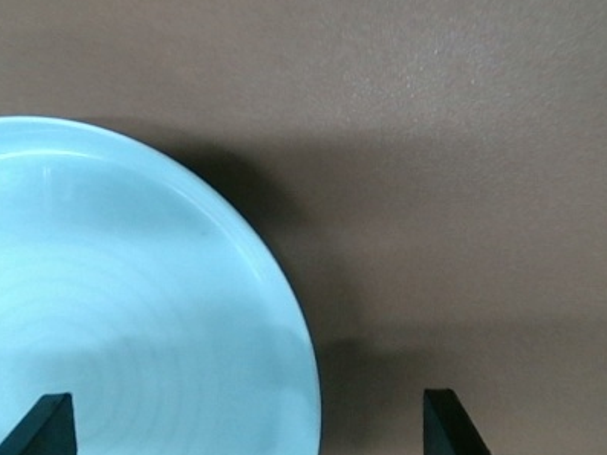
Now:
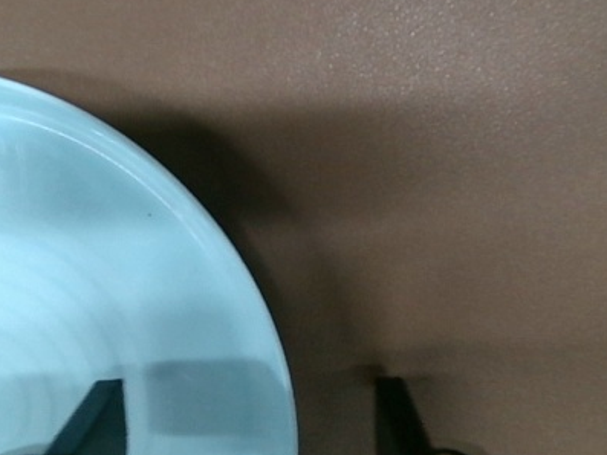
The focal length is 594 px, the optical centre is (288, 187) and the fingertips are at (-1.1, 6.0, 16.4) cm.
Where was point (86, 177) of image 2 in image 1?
[153, 201]
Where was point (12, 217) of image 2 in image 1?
[92, 232]
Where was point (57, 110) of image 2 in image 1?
[132, 149]
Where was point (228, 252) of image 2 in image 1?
[268, 262]
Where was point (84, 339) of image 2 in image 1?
[145, 329]
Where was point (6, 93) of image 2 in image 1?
[94, 137]
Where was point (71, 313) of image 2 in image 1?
[136, 308]
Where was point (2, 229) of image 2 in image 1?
[83, 242]
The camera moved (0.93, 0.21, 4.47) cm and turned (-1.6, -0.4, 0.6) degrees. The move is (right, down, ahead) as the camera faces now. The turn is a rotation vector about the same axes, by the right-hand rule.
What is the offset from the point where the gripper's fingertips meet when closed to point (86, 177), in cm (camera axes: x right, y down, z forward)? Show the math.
In image 1: (153, 201)
Lens distortion: small
Without the rotation = (153, 201) rotated by (1.6, 0.4, -0.6) degrees = (157, 186)
Parallax in x = 157 − 86 = 71 px
Pixels from centre = 157 − 288 = -131 px
Depth = (focal length × move right − pixels from centre × move ahead) ÷ parallax = (594 × 0.93 − (-131) × 4.47) ÷ 71 = (552.42 − (-585.57)) ÷ 71 = 1137.99 ÷ 71 = 16.0 cm
Right of the camera = (x − centre x) × depth ÷ focal length = (86 − 288) × 16.0 ÷ 594 = -5.4 cm
Down from the camera = (y − centre y) × depth ÷ focal length = (177 − 187) × 16.0 ÷ 594 = -0.3 cm
From the fingertips = (right, down, depth) − fingertips = (-5.4, -0.3, 16.0) − (-1.1, 6.0, 16.4) = (-4.3, -6.3, -0.4) cm
Between the fingers? no
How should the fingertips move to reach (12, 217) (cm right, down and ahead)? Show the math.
In image 1: (92, 232)
Lens distortion: small
Without the rotation = (92, 232) rotated by (1.6, 0.4, -0.6) degrees = (97, 217)
Parallax in x = 97 − 12 = 85 px
Pixels from centre = 97 − 288 = -191 px
Depth = (focal length × move right − pixels from centre × move ahead) ÷ parallax = (594 × 0.93 − (-191) × 4.47) ÷ 85 = (552.42 − (-853.77)) ÷ 85 = 1406.19 ÷ 85 = 16.5 cm
Right of the camera = (x − centre x) × depth ÷ focal length = (12 − 288) × 16.5 ÷ 594 = -7.7 cm
Down from the camera = (y − centre y) × depth ÷ focal length = (217 − 187) × 16.5 ÷ 594 = 0.8 cm
From the fingertips = (right, down, depth) − fingertips = (-7.7, 0.8, 16.5) − (-1.1, 6.0, 16.4) = (-6.6, -5.2, 0.1) cm
Between the fingers? no
